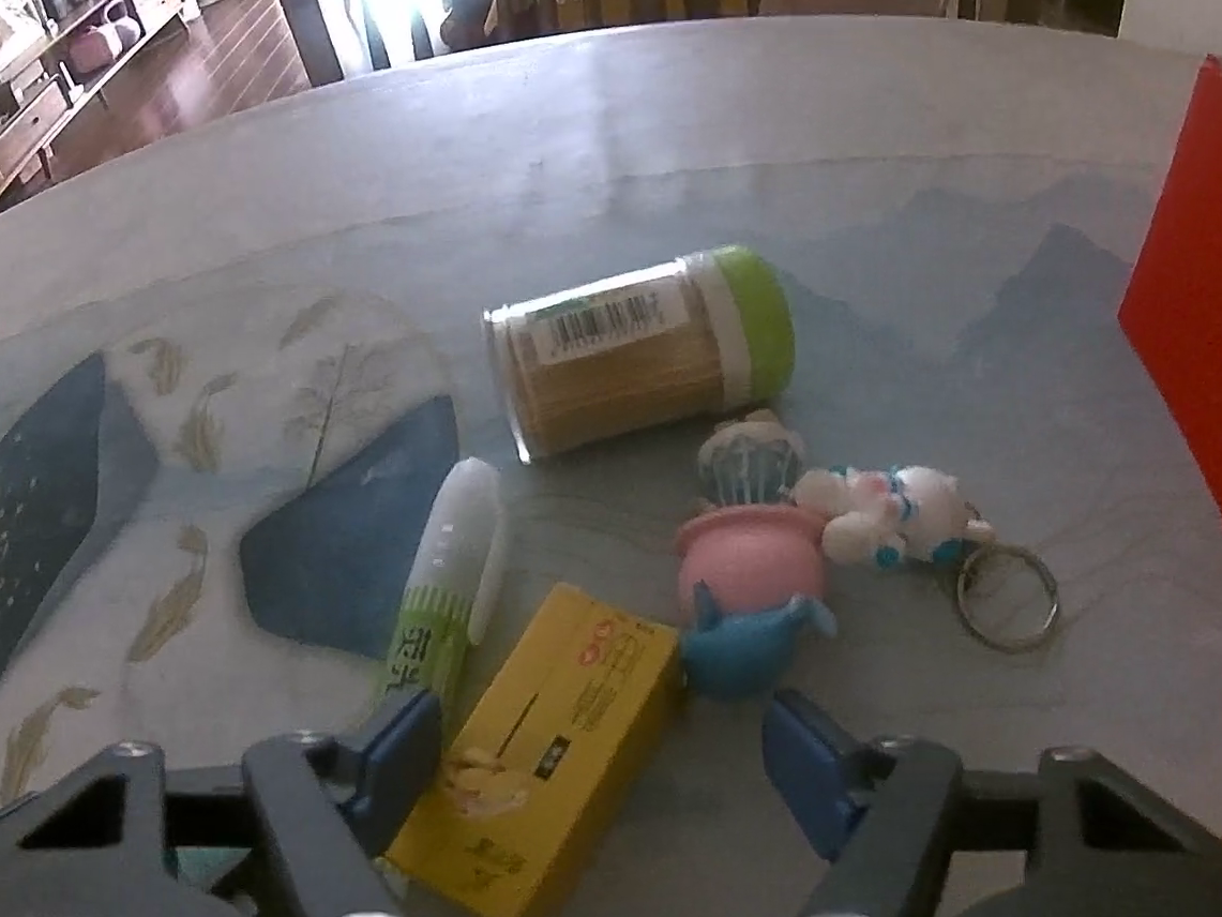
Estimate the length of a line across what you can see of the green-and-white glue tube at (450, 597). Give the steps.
Real size ≈ 2.2 cm
Edges: (406, 583), (491, 610)
Size in pixels = √((491 − 406)² + (610 − 583)²) = 89 px
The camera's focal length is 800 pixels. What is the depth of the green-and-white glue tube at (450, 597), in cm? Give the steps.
Depth = focal length × real size ÷ size in pixels = 800 × 2.2 ÷ 89 = 19.8 cm
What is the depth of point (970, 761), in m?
0.163
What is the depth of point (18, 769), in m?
0.189
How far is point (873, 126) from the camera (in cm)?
31.6
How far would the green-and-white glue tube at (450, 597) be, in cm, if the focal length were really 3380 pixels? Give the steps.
Depth = focal length × real size ÷ size in pixels = 3380 × 2.2 ÷ 89 = 83.6 cm
